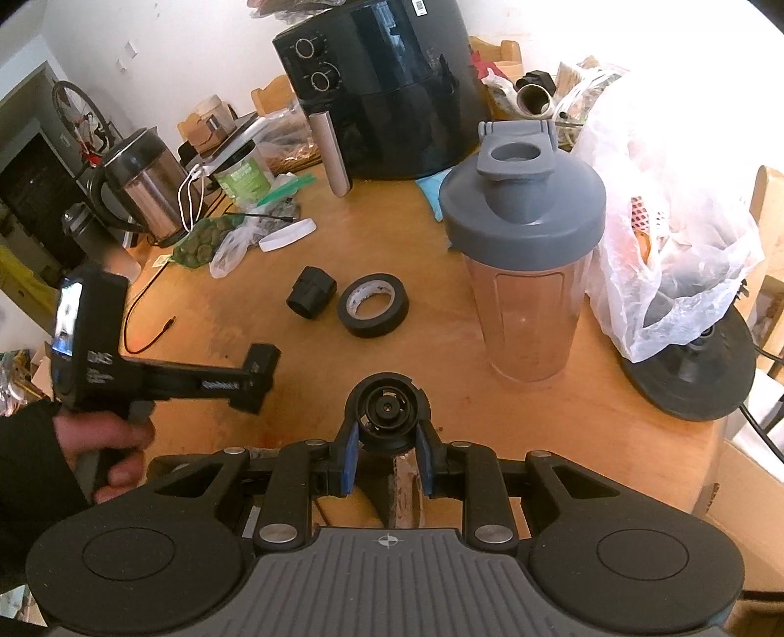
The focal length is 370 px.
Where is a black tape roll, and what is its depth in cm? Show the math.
Position in the image: (382, 324)
Edge pixels: (340, 319), (406, 293)
Size in the image = sqrt((406 - 340)^2 + (319 - 293)^2) = 71 px
Real size: about 7.2 cm
Distance = focal length * real size / size in the image = 370 * 7.2 / 71 = 37.5 cm
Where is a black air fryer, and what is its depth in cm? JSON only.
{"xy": [387, 87], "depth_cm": 39.6}
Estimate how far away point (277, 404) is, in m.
0.360
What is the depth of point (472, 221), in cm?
16.4
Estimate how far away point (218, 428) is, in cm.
36.7
